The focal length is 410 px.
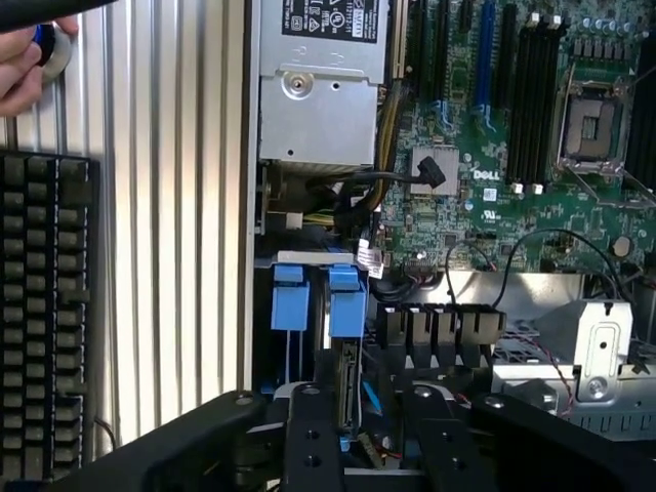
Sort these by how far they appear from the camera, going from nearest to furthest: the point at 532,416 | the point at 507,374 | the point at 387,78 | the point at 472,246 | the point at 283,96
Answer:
the point at 532,416 → the point at 283,96 → the point at 507,374 → the point at 387,78 → the point at 472,246

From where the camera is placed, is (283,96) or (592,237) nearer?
(283,96)

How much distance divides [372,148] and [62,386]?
33.8 centimetres

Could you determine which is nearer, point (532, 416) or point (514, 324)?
point (532, 416)

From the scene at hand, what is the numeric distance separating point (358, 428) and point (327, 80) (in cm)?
20.9

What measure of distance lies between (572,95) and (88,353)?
20.33 inches

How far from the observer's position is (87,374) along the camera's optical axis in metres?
0.372

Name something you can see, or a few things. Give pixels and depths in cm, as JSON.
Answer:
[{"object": "keyboard", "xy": [47, 308], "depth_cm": 34.6}, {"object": "disk", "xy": [347, 383], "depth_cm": 25.6}]

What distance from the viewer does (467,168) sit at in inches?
15.08

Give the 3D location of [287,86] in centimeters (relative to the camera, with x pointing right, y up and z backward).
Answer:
(-2.1, 8.7, -21.3)

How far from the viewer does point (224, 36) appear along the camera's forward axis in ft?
1.192

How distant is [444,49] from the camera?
1.172 feet

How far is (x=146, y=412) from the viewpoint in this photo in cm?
40.3

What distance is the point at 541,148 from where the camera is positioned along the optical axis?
0.384m

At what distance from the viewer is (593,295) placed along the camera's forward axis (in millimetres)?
423

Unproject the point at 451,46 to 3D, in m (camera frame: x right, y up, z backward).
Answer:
(0.113, 0.186, -0.364)

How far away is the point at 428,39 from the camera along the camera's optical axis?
358mm

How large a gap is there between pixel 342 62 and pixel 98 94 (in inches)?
10.23
